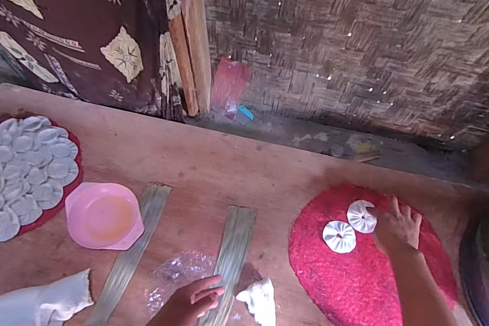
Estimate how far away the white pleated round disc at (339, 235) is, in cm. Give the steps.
Edges: (322, 236), (356, 236)
Actual size: about 7.9 cm
Apparent size = 356 - 322 = 34 px
Focal length: about 280 px
Depth = focal length * actual size / apparent size = 280 * 7.9 / 34 = 65.1 cm
